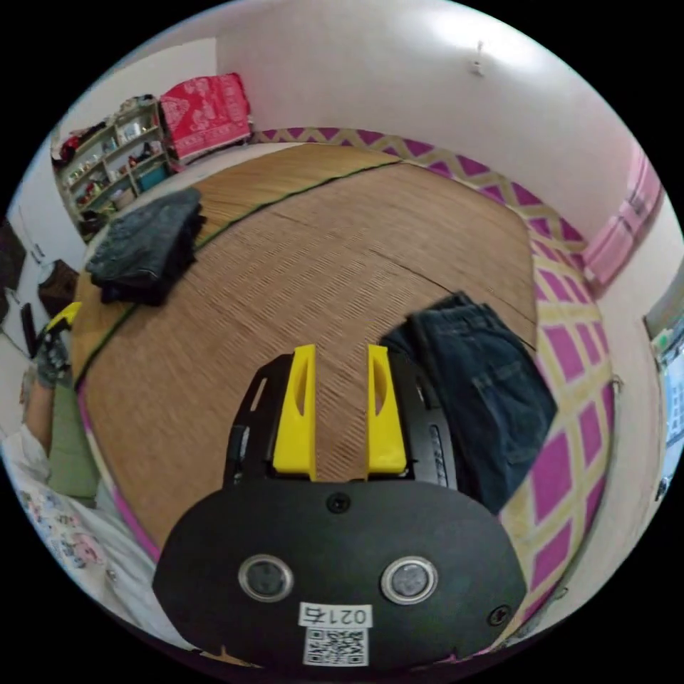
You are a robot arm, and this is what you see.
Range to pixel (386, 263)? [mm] 447 millimeters
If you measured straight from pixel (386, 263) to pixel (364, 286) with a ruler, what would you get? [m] 0.101 meters
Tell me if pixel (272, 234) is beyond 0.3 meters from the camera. Yes
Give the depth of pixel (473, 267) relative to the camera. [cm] 48.3 centimeters
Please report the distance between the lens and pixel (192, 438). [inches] 9.5 inches
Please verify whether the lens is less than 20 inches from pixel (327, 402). Yes
